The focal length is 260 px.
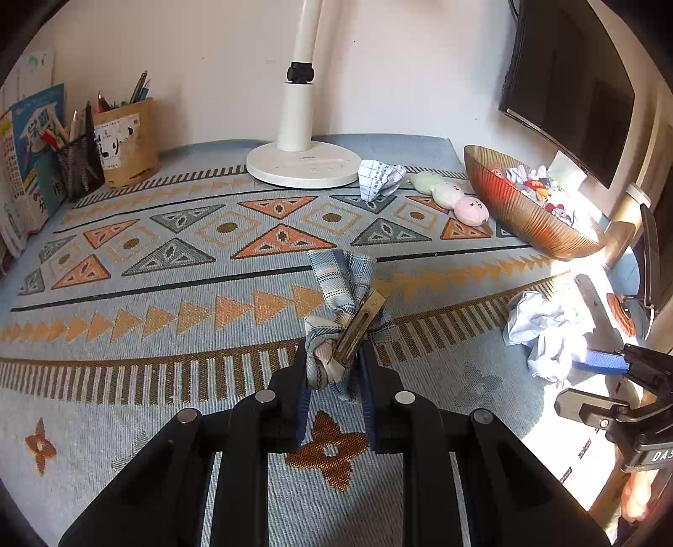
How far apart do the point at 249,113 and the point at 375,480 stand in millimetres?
458

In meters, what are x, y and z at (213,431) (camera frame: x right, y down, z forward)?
(-0.038, 0.048, 0.065)

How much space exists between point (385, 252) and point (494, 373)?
5.23 inches

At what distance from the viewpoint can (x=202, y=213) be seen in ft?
0.751

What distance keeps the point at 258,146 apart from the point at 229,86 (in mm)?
117

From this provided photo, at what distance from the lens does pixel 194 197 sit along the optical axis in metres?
0.251

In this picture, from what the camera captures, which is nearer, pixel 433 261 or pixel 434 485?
pixel 434 485

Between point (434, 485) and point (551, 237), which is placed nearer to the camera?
point (434, 485)

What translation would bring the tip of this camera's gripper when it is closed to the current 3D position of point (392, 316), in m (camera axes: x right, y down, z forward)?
(0.040, -0.011, 0.041)

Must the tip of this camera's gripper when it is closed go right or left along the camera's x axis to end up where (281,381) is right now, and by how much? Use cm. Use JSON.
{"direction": "left", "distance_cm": 1.9}

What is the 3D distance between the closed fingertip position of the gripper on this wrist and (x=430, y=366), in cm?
6.5

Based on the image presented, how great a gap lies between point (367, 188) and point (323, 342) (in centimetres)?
20.2

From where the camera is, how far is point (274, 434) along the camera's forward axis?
67 millimetres

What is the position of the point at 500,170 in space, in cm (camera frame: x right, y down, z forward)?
(30.2, -19.9, 36.5)

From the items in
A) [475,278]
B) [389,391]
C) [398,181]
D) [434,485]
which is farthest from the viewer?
[398,181]

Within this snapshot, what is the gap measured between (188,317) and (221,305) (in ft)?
0.079

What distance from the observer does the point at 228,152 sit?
0.346 m

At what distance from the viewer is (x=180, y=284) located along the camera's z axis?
0.544ft

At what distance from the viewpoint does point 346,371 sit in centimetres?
10.6

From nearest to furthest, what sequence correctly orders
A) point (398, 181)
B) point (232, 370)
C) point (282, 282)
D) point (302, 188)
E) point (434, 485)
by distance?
point (434, 485) → point (232, 370) → point (282, 282) → point (398, 181) → point (302, 188)

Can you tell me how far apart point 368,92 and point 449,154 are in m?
0.210

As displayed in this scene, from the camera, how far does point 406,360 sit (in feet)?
0.489

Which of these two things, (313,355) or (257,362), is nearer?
(313,355)

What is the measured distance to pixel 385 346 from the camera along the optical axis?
0.155 meters

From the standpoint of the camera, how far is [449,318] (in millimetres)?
176

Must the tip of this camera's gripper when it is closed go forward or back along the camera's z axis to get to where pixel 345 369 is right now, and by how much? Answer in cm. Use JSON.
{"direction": "back", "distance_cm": 2.5}

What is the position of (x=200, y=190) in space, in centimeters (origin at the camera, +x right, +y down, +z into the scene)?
(-15.6, -10.7, 26.3)
